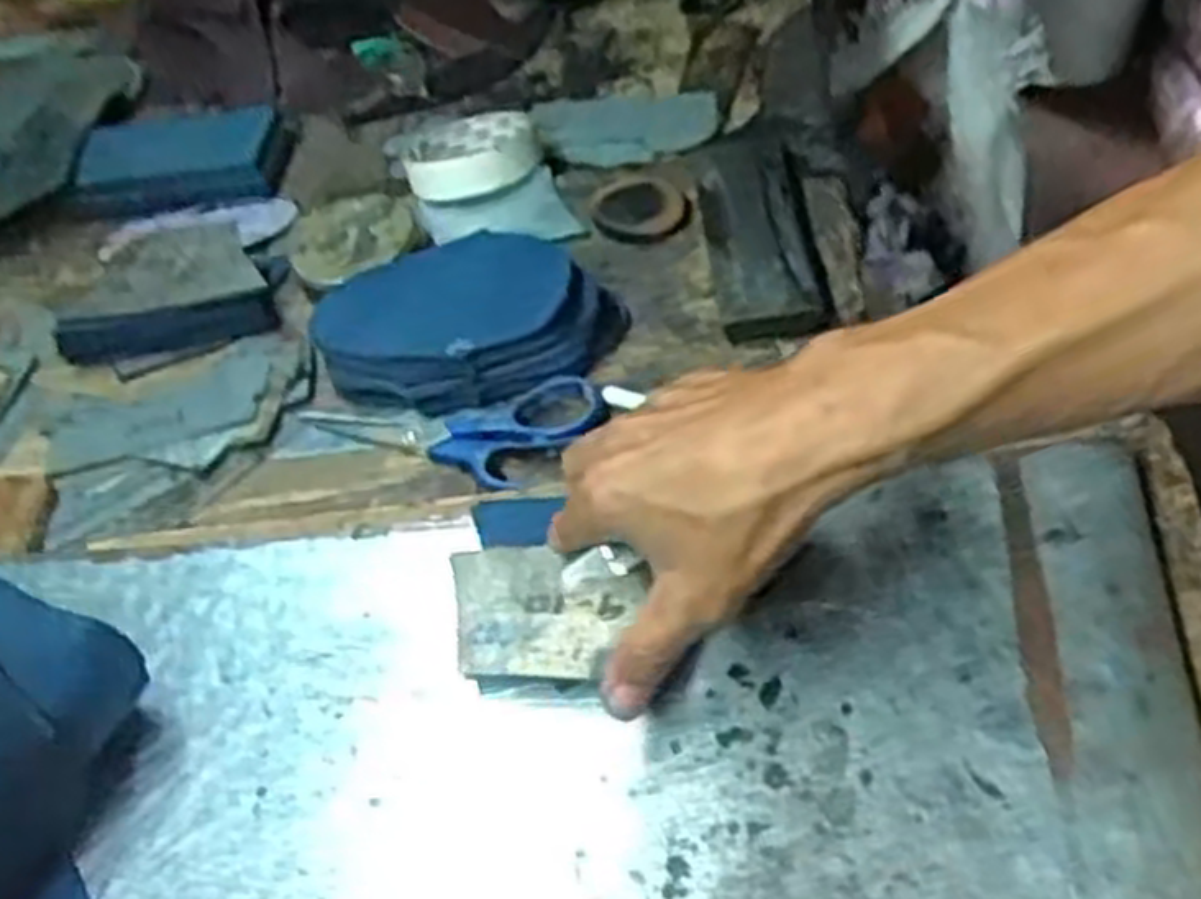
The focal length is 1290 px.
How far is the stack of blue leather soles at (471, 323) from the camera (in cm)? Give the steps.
Opposite edges: (330, 379), (611, 292)
True size across the view ≈ 15.5 cm
Apparent size = √((611 - 330)² + (379 - 292)²) = 294 px
Depth = focal length · true size / apparent size = 1290 · 15.5 / 294 = 68.0 cm
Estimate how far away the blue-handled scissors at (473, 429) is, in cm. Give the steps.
Opposite edges: (314, 425), (599, 387)
True size across the view ≈ 14.5 cm
Apparent size = √((599 - 314)² + (425 - 387)²) = 288 px
Depth = focal length · true size / apparent size = 1290 · 14.5 / 288 = 64.9 cm
